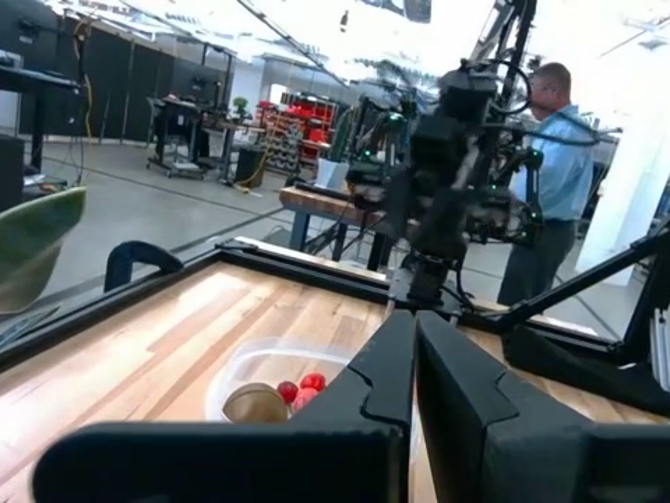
* **farther from viewpoint the spot at pixel (x=187, y=62) vs the spot at pixel (x=299, y=224):** the spot at pixel (x=187, y=62)
* **the spot at pixel (x=187, y=38) observed depth:** 5.07 m
* **d(the spot at pixel (x=406, y=268), the spot at pixel (x=95, y=337)):** 0.53 m
* **depth of the spot at pixel (x=55, y=97):** 3.91 m
